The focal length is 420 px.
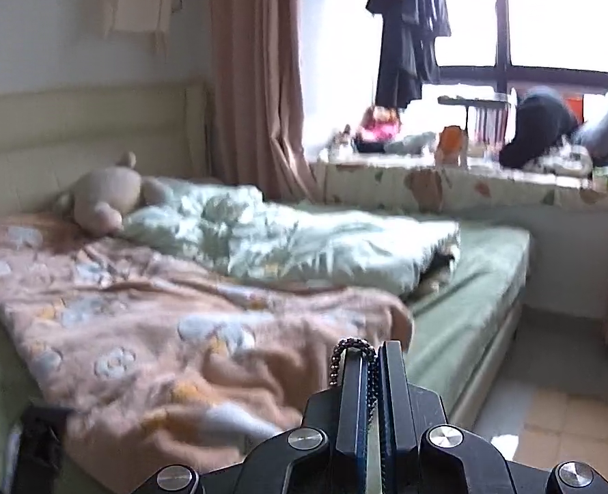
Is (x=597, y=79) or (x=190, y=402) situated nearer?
(x=190, y=402)

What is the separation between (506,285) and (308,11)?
1.800 meters

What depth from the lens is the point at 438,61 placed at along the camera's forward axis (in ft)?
8.194

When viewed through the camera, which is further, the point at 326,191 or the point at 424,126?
the point at 424,126

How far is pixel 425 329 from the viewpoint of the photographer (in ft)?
2.691

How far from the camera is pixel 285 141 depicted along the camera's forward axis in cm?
212.0

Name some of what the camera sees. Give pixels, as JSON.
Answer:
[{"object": "thin silver metal chain necklace", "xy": [346, 349]}]

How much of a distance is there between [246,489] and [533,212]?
173.0 cm

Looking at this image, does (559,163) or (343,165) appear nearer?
(559,163)

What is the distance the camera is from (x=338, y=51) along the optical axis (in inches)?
90.81

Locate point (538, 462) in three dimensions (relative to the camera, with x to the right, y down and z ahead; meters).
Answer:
(0.609, 0.590, 0.899)

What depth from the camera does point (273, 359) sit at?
0.593 m

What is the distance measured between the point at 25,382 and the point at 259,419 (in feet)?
1.634

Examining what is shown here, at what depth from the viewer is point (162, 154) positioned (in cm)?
236.4

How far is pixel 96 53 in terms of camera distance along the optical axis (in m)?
1.896

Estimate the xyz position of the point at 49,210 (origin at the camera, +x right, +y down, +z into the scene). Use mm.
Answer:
(-1216, -171, 1735)

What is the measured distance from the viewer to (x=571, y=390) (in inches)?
45.86

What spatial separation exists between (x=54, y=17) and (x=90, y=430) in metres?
2.073
